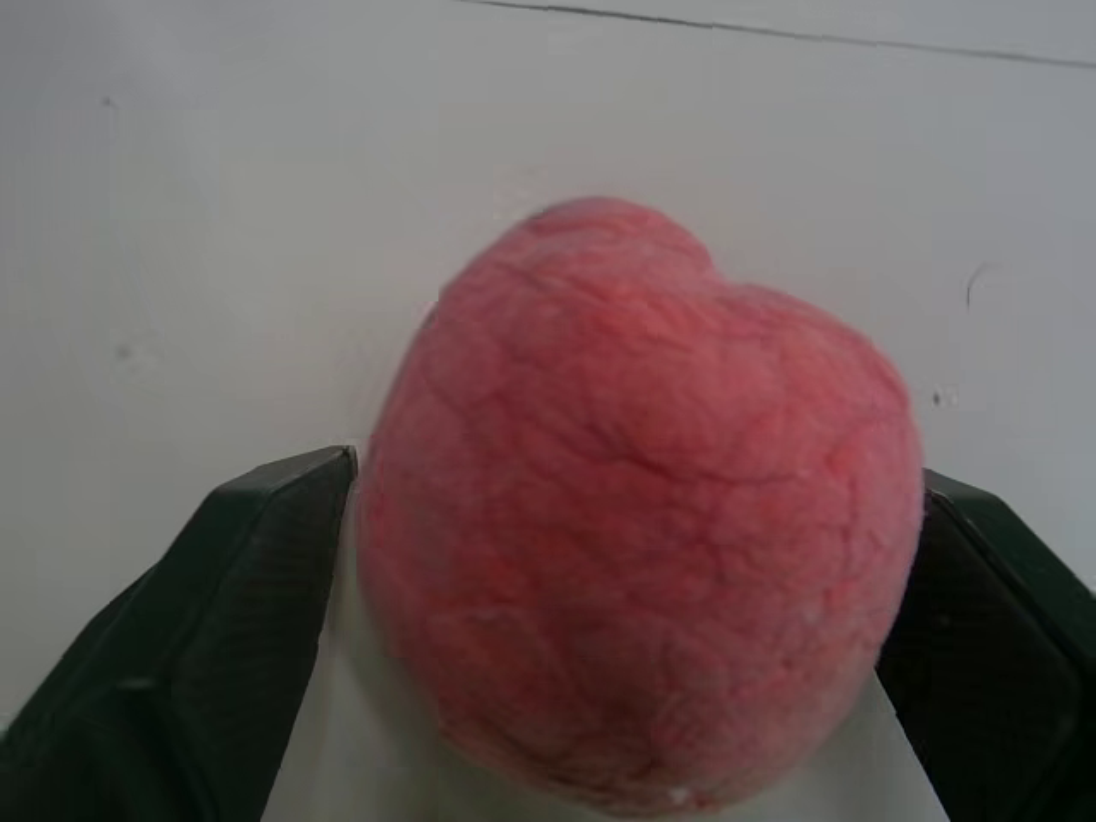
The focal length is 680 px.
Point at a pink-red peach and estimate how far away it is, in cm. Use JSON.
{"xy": [634, 516], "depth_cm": 5.6}
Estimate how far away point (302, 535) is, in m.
0.079
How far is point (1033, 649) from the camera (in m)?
0.061
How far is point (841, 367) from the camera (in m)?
0.065
